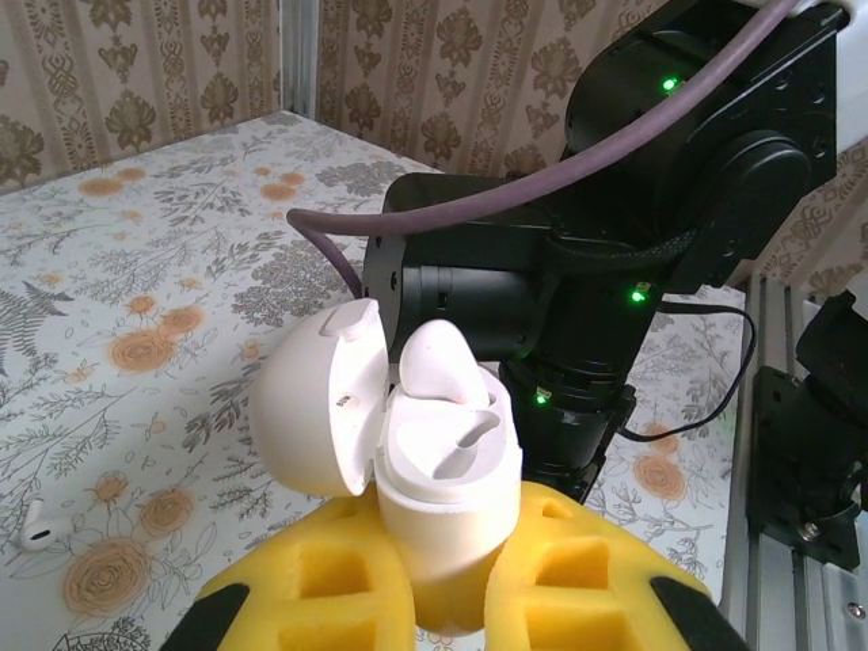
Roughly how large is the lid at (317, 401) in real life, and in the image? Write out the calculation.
True span ≈ 2.6 cm
Opposite edges: (312, 493), (323, 311)
Span in the image = √((323 − 312)² + (493 − 311)²) = 182 px
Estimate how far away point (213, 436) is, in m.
0.35
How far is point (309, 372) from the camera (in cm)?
6.6
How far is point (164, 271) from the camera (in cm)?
47.1
